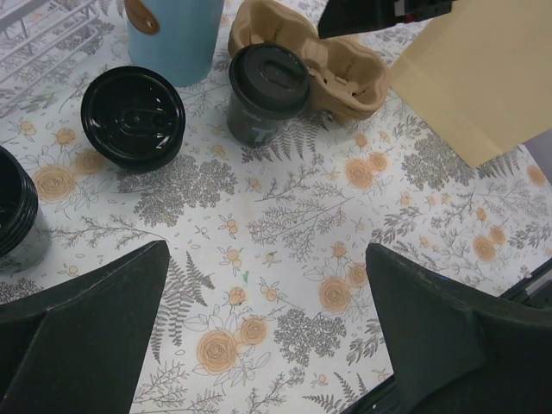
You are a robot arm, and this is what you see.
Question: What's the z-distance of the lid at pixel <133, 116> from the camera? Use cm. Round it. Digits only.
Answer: 32

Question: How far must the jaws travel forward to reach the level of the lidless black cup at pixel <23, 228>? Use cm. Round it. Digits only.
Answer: 5

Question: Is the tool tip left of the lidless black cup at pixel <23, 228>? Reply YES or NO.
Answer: NO

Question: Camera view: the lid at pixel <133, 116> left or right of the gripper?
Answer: left

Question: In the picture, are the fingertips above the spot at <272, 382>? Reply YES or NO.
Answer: YES

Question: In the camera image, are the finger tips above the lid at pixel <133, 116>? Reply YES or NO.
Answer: NO

